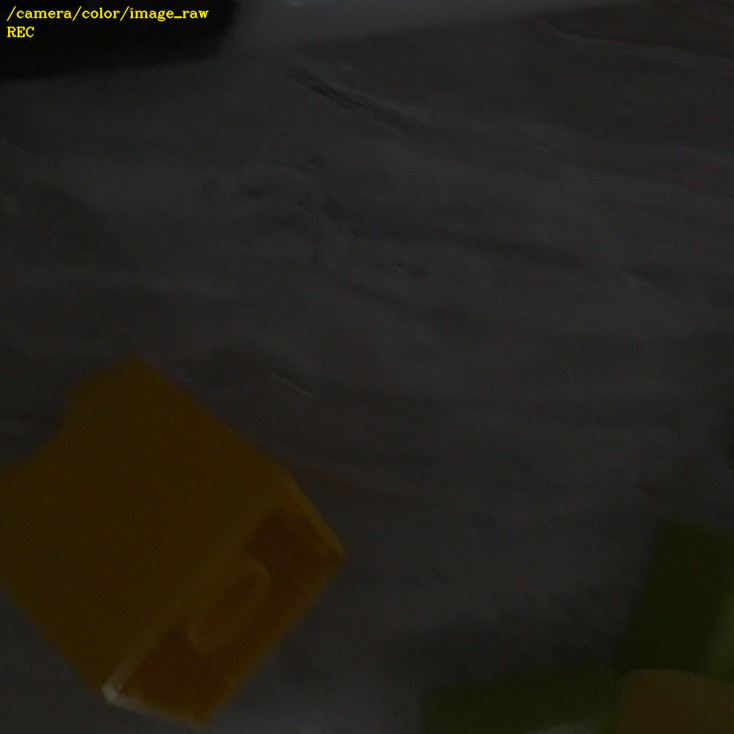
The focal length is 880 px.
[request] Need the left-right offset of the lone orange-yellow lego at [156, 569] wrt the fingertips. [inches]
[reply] 0.5 inches to the left
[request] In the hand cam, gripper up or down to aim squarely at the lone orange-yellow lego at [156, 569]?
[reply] Up
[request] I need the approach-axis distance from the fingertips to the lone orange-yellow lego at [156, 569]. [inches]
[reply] 0.4 inches
